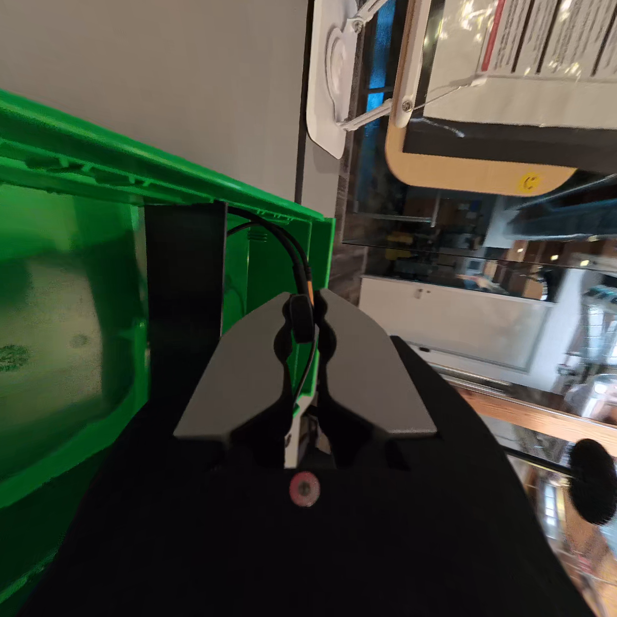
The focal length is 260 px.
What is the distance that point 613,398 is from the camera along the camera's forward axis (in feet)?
7.763

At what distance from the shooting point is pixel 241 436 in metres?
0.065

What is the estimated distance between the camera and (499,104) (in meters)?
0.303

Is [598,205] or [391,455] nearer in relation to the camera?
[391,455]

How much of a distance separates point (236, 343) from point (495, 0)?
449 mm

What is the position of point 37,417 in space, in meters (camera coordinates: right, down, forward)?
(-0.167, 0.067, 0.160)

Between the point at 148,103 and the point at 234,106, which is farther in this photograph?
the point at 234,106

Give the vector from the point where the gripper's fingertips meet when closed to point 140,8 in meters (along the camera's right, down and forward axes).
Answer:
(-0.106, -0.185, 0.021)

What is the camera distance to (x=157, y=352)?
0.211 m

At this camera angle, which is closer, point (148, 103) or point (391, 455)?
point (391, 455)

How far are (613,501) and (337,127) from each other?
1986 mm

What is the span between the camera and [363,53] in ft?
7.842

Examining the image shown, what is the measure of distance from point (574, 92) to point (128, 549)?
50.1 centimetres

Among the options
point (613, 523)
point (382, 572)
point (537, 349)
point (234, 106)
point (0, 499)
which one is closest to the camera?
point (382, 572)

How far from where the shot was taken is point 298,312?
0.114 metres

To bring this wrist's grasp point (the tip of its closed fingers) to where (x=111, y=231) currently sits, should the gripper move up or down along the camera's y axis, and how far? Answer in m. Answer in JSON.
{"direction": "up", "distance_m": 0.045}

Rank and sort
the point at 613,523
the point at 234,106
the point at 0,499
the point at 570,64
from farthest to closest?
the point at 613,523 > the point at 570,64 > the point at 234,106 > the point at 0,499

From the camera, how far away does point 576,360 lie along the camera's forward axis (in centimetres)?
316.4

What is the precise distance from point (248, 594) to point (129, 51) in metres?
0.264

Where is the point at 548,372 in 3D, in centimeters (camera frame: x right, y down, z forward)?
(309.3, 82.6, 333.7)

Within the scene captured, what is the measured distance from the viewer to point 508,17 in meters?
0.280

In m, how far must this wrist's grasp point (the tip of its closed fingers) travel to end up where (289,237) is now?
0.080

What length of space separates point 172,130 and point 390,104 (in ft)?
0.940

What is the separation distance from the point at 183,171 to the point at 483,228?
6079 millimetres

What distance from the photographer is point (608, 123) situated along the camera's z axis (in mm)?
295

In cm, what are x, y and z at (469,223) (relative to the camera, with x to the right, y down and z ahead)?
(311.5, -164.6, 499.4)

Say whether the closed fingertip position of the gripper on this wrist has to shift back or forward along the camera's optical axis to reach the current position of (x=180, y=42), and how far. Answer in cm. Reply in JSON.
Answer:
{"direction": "forward", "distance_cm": 4.7}
